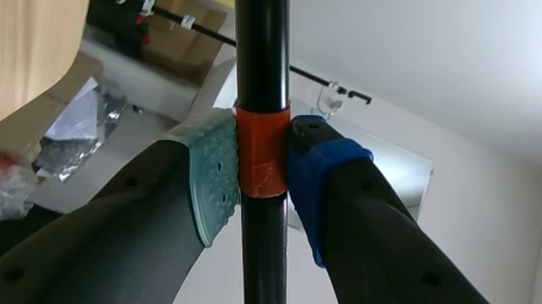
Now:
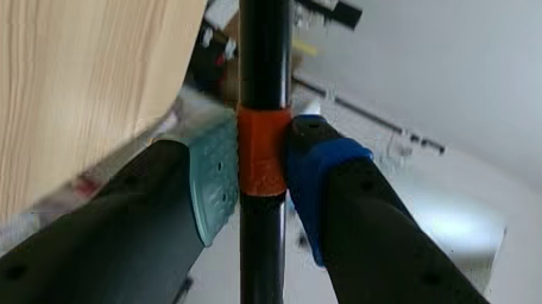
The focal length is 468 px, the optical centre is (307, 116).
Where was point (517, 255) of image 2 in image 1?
[442, 194]
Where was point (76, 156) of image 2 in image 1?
out of view
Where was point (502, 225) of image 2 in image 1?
[428, 167]
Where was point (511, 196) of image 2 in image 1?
[435, 140]
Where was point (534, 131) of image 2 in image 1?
[454, 76]
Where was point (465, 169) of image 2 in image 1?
[392, 117]
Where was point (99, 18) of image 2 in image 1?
out of view
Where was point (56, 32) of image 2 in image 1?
out of view
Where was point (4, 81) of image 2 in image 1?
out of view
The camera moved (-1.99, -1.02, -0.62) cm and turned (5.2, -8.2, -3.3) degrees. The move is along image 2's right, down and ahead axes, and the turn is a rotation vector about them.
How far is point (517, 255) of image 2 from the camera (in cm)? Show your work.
Same point in image 1: (442, 194)
Lens distortion: small
Corrected for the turn = (442, 194) rotated by (-5.2, 8.2, 3.3) degrees = (516, 254)
Disparity in x = 516 − 517 = -1 px, too small to triangulate
Depth by eye ≈ 228.1 cm
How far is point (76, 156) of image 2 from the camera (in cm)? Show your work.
Same point in image 1: out of view, so can't triangulate
Depth by eye ≈ 35.0 cm
